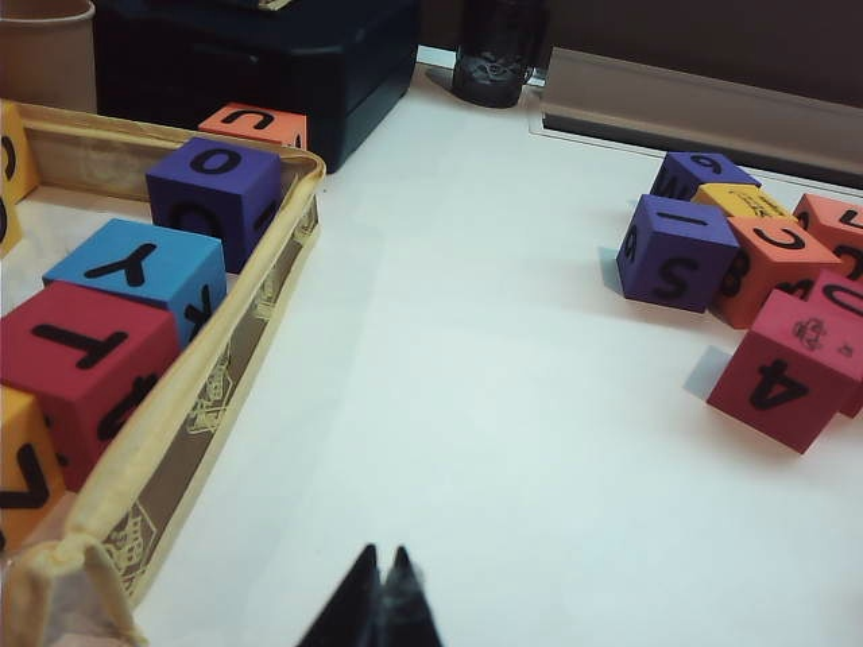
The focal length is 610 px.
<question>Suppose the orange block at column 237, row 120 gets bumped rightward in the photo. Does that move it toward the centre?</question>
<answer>Yes</answer>
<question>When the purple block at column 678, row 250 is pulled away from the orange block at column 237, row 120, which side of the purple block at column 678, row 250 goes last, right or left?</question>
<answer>Left</answer>
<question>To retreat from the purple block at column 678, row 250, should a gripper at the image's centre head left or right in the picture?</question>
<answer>Left</answer>
